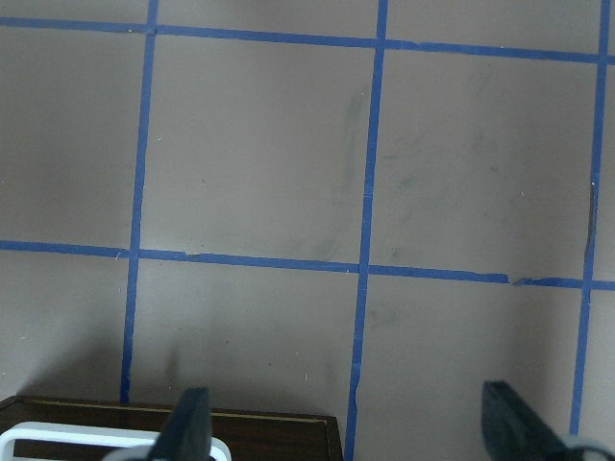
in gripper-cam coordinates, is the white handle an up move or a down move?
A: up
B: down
B

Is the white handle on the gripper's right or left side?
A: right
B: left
B

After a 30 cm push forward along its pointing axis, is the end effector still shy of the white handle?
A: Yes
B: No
B

